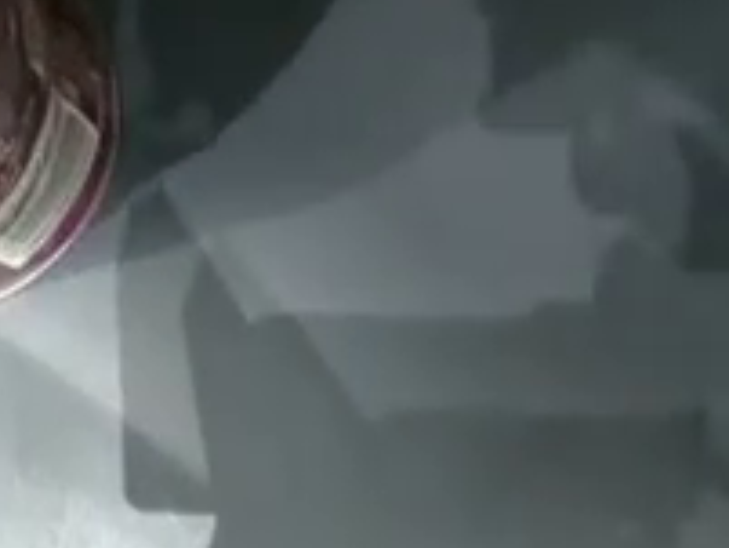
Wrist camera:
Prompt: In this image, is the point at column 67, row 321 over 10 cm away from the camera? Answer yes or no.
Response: Yes.

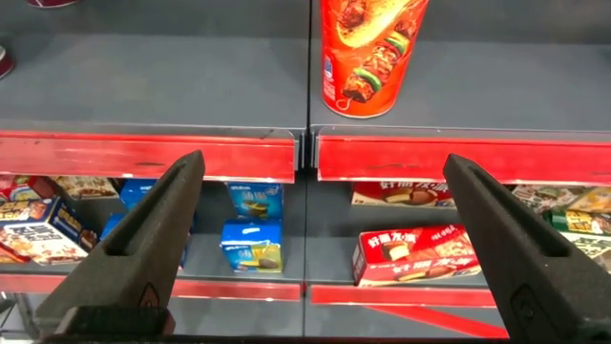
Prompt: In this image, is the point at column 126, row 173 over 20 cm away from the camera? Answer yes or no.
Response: Yes.

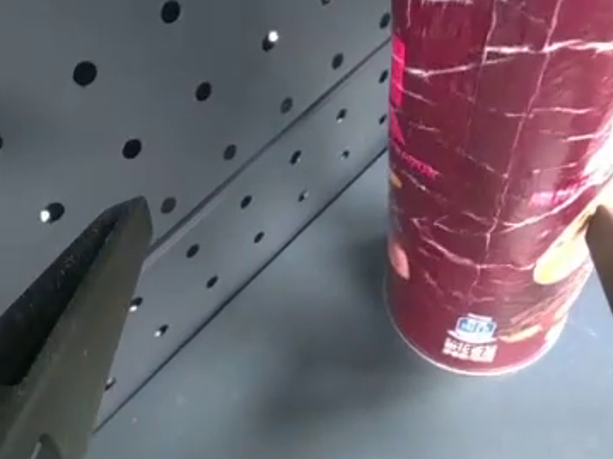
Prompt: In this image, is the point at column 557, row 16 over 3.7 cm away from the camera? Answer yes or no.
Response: Yes.

